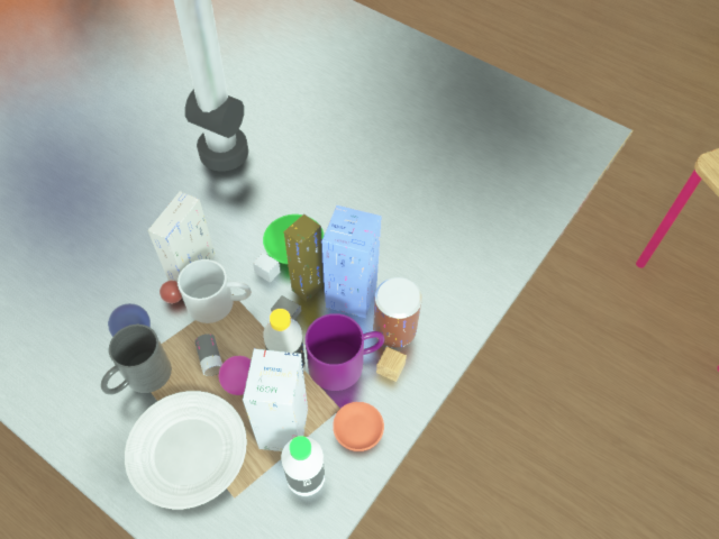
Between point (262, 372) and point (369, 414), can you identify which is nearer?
point (262, 372)

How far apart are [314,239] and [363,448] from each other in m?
0.329

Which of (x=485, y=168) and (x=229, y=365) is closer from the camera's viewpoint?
(x=229, y=365)

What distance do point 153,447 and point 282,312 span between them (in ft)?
0.960

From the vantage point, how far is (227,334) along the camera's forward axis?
3.805 ft

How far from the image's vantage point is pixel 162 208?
130.7 cm

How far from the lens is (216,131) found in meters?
1.272

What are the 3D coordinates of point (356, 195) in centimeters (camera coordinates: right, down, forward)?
(-0.5, -14.2, 133.0)

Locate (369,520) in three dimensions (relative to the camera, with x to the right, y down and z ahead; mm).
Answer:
(23, 613, 1684)

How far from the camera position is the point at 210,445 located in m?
1.051

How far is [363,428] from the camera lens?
1071mm

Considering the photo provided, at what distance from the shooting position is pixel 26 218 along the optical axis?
1.290m

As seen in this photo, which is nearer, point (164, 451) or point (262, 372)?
point (262, 372)

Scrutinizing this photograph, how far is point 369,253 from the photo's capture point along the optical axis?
1.025m

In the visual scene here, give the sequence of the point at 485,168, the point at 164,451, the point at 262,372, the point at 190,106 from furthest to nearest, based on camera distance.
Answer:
1. the point at 485,168
2. the point at 190,106
3. the point at 164,451
4. the point at 262,372

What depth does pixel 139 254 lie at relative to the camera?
124.9 cm

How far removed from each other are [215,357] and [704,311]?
1.544 metres

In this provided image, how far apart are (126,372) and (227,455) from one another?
0.646 ft

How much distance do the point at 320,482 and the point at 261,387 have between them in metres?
0.201

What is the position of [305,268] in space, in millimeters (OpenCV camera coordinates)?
(-88, -1, 1113)

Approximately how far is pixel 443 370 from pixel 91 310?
1.992ft

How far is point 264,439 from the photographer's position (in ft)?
3.322

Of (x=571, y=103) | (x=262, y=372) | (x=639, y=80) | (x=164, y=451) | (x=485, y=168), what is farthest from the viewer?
(x=639, y=80)
